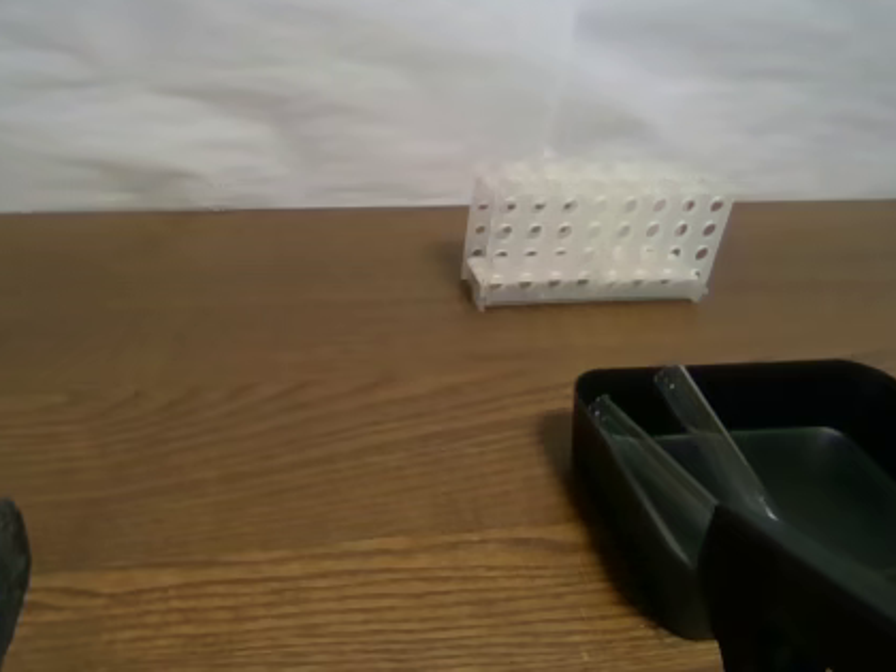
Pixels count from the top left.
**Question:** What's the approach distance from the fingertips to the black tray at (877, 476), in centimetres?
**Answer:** 22.7 cm

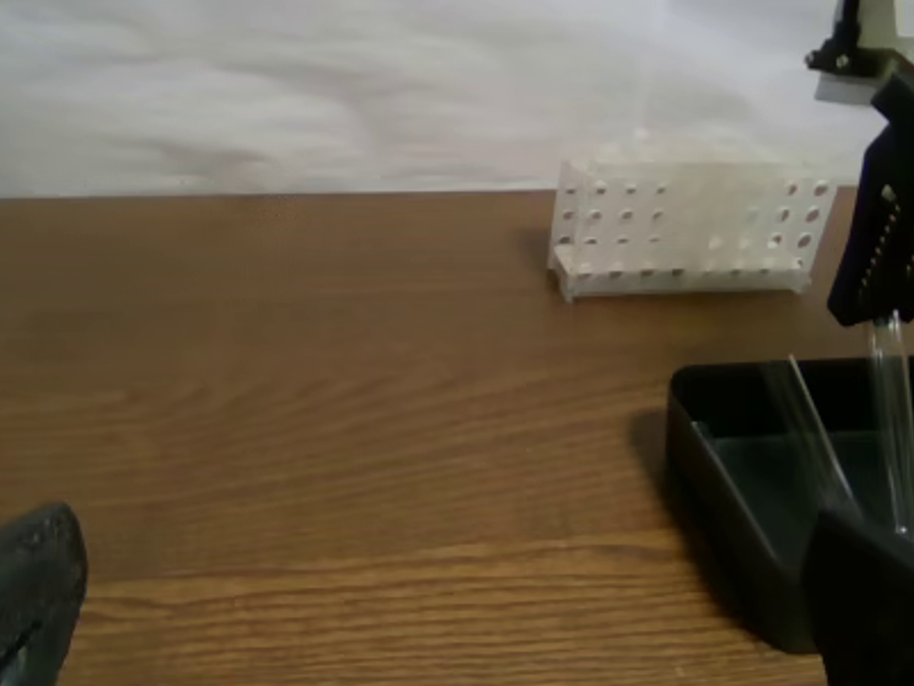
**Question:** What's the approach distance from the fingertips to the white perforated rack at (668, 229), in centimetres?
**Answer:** 38.9 cm

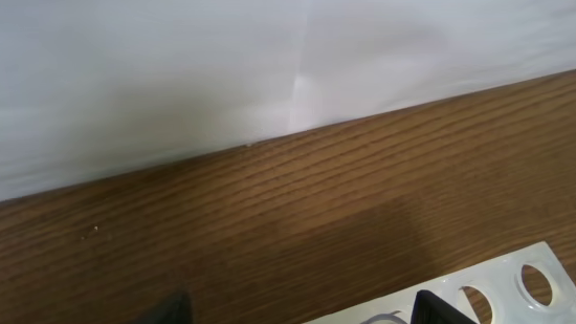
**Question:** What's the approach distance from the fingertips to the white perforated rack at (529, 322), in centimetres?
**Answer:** 2.7 cm

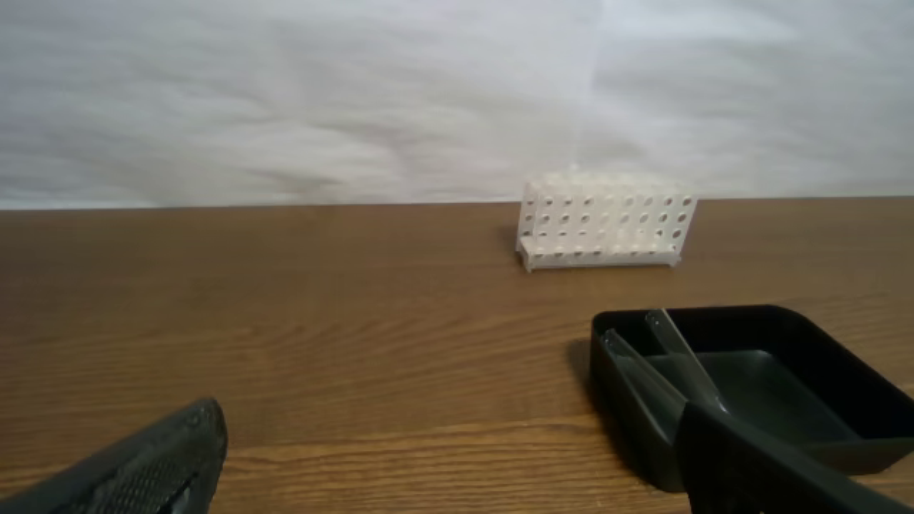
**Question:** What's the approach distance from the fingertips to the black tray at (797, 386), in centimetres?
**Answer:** 22.4 cm

